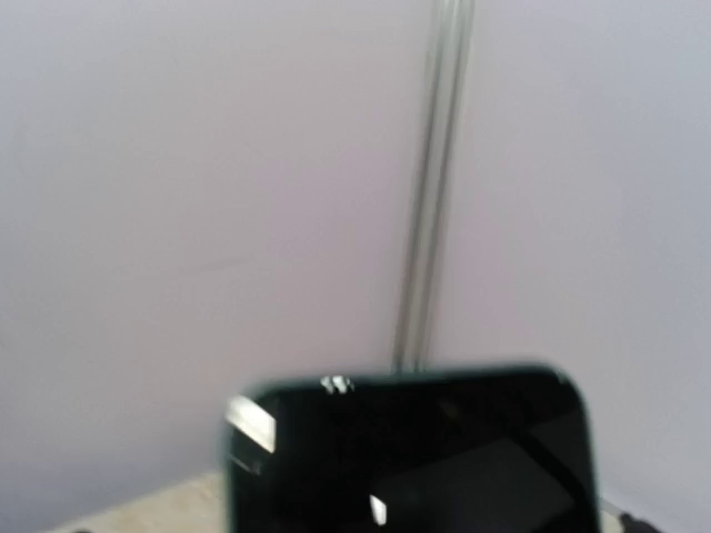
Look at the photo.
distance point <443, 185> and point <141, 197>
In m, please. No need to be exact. 0.33
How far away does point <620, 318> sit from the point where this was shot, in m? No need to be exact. 0.50
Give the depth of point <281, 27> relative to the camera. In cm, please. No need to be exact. 45
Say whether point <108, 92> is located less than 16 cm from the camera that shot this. no
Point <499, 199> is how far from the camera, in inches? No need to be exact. 23
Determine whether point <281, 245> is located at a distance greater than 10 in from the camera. yes
